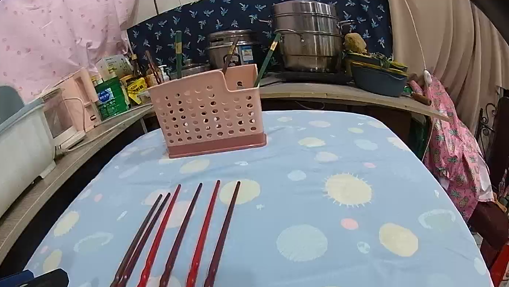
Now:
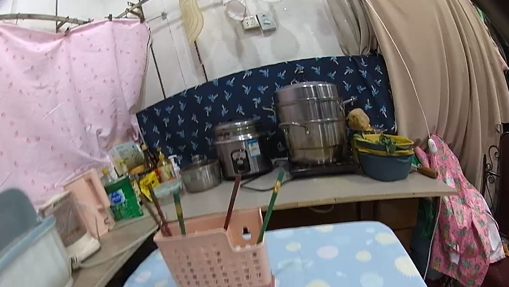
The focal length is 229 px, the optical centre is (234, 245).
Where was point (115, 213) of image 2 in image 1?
[101, 111]
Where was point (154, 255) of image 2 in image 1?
[141, 137]
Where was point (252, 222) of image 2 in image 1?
[246, 78]
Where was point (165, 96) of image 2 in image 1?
[159, 12]
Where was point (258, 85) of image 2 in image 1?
[256, 4]
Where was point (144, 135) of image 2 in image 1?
[134, 49]
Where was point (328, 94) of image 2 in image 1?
[326, 11]
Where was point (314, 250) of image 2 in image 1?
[307, 121]
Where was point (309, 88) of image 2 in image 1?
[307, 3]
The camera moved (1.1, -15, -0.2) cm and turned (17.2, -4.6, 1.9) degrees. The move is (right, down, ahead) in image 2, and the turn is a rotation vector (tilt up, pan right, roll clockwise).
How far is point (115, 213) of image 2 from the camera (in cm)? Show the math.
In image 1: (101, 111)
Lens distortion: too large to triangulate
Depth ≈ 83.0 cm
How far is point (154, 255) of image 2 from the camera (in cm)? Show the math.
In image 1: (141, 137)
Lens distortion: too large to triangulate
Depth ≈ 65.7 cm
